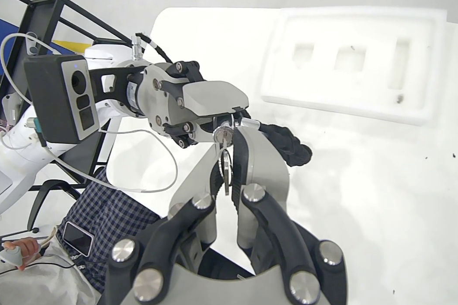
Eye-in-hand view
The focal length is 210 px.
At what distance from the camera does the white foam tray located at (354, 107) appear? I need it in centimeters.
37.7 cm
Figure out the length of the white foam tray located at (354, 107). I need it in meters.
0.316 m
